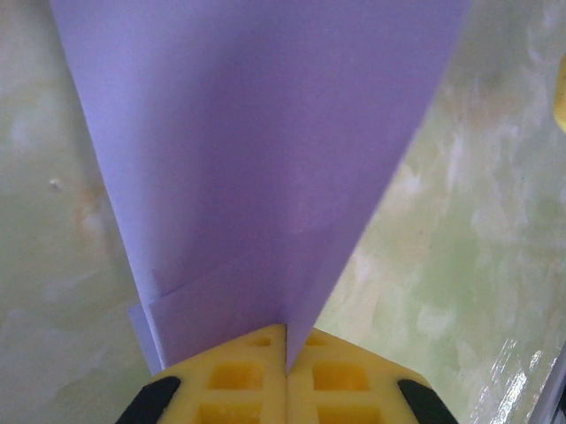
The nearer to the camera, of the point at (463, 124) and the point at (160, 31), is the point at (160, 31).
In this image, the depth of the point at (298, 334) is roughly 8 cm.
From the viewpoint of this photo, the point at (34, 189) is 7 cm away.
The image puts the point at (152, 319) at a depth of 8 cm.
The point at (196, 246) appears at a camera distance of 8 cm.
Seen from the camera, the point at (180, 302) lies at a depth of 8 cm.
